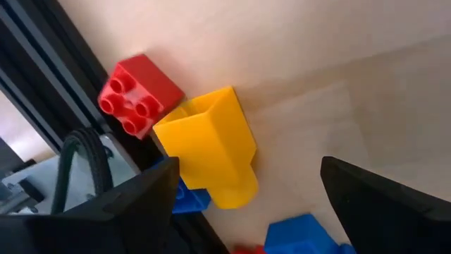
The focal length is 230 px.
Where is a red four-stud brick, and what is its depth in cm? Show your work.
Pixel: (137, 93)
Edges: (115, 117), (160, 70)
Span in pixels = sqrt((160 - 115)^2 + (117 - 70)^2) = 65 px
Physical span ≈ 3.3 cm
Distance = focal length * physical span / span in pixels = 230 * 3.3 / 65 = 11.7 cm
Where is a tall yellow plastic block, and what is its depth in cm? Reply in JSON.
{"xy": [211, 144], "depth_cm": 10.0}
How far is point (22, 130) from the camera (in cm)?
20.5
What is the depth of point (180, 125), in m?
0.101
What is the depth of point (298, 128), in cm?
11.1
